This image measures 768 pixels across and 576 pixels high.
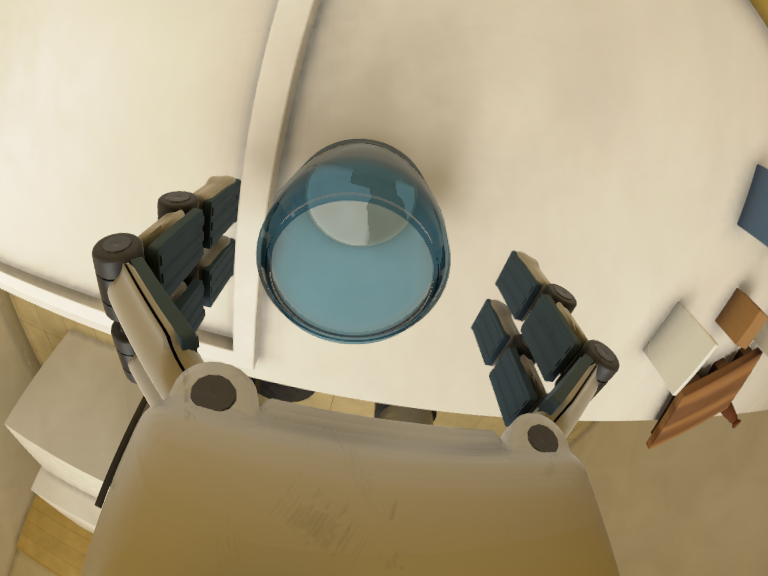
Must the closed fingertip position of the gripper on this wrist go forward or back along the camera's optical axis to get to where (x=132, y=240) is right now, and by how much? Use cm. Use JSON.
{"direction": "back", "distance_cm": 7.7}

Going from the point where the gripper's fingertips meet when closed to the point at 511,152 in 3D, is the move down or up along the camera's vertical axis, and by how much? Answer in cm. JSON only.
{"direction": "up", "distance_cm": 7.4}

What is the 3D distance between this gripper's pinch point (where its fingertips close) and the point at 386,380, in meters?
0.19

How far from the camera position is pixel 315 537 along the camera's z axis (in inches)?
1.32

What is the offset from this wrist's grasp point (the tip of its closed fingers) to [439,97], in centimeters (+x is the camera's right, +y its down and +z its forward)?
(3.9, -9.9, 2.7)

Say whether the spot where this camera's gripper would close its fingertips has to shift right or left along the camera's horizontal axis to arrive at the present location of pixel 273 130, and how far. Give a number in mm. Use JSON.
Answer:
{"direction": "left", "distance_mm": 56}

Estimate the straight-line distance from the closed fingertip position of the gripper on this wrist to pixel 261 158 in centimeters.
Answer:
9.6

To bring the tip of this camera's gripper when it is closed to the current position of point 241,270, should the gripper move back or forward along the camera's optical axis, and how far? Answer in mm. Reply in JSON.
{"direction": "forward", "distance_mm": 74}

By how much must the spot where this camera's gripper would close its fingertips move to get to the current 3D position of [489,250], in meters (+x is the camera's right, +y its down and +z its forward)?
(0.082, -0.015, 0.086)

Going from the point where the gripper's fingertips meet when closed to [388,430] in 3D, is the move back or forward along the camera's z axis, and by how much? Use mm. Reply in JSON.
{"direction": "back", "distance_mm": 92}

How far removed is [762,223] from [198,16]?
0.50m

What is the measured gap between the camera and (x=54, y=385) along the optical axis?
1.17m

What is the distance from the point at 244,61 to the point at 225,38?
2.1 centimetres

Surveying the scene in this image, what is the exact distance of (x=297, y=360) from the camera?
0.961 feet

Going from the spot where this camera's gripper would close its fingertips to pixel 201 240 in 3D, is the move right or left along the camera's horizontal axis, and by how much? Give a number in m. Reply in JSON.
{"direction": "left", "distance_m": 0.054}

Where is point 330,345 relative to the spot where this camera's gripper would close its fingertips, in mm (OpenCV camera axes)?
(-39, 61, 134)

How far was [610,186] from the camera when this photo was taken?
0.20 metres

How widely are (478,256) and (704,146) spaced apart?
9.13 inches

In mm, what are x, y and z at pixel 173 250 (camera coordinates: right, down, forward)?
(-59, -10, 82)

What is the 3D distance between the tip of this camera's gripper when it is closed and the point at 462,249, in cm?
10.6
